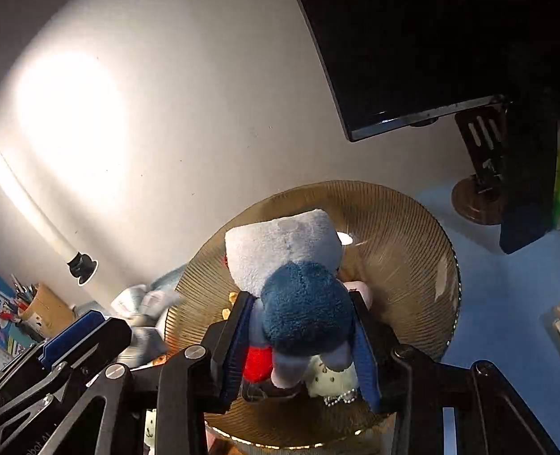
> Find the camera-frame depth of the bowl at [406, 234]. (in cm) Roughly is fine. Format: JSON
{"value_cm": 23}
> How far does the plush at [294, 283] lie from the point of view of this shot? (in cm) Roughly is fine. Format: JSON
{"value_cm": 10}
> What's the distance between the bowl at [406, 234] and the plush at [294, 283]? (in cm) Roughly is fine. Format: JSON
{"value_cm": 17}
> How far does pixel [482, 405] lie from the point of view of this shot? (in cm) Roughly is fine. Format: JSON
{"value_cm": 5}
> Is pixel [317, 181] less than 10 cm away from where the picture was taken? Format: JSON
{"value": false}
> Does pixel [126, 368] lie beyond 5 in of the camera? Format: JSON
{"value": false}
